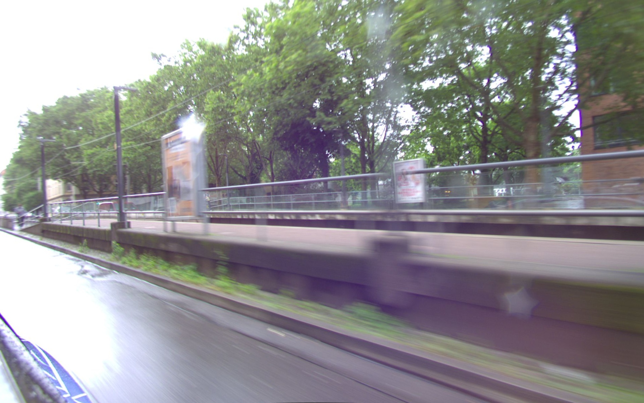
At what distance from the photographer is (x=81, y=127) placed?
5323 centimetres

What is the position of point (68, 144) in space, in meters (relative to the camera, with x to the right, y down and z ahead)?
(-38.52, -8.40, 51.91)

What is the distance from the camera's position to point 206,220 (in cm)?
644

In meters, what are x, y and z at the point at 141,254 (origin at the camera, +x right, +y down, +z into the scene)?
(-4.21, 1.25, 8.03)

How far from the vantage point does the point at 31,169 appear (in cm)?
5771

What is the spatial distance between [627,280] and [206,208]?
6.00m

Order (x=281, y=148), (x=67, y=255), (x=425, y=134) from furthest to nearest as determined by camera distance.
(x=425, y=134) → (x=281, y=148) → (x=67, y=255)

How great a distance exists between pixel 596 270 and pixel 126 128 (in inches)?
1783

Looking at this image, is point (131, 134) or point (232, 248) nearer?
point (232, 248)

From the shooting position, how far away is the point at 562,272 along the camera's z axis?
3.08 m

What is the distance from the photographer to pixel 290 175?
1428 inches

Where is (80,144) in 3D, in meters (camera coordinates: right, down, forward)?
(-36.97, -8.52, 52.32)

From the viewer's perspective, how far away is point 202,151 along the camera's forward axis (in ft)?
22.1

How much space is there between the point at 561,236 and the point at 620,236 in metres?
1.33

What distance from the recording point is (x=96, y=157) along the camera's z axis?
4301 cm

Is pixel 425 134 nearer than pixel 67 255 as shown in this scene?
No

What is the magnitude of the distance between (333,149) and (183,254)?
16875 millimetres

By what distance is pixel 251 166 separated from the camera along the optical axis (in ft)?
140

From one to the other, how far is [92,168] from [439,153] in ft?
143

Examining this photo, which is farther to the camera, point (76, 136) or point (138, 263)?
point (76, 136)

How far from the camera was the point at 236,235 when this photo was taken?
8.42 metres

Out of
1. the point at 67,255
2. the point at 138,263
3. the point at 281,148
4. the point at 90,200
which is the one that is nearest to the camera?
the point at 138,263

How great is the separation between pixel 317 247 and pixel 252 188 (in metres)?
46.4
